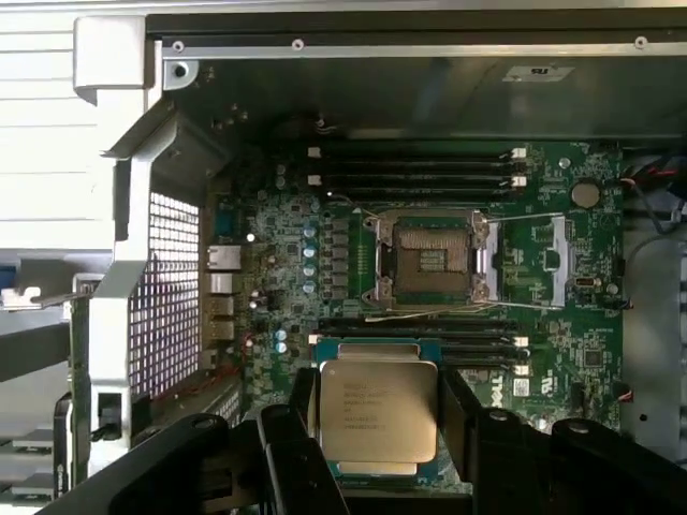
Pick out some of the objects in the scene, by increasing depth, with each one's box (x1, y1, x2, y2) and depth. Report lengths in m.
- metal CPU socket: [320, 359, 438, 464], 0.140 m
- black RAM slot: [442, 350, 523, 365], 0.314 m
- black RAM slot: [441, 340, 518, 356], 0.316 m
- green computer motherboard: [207, 142, 623, 431], 0.317 m
- black RAM slot: [322, 176, 511, 191], 0.318 m
- black RAM slot: [441, 332, 512, 348], 0.318 m
- black RAM slot: [327, 189, 512, 203], 0.318 m
- black RAM slot: [442, 356, 515, 370], 0.319 m
- black RAM slot: [318, 317, 517, 332], 0.320 m
- metal CPU socket: [362, 208, 496, 311], 0.321 m
- black RAM slot: [321, 147, 513, 166], 0.323 m

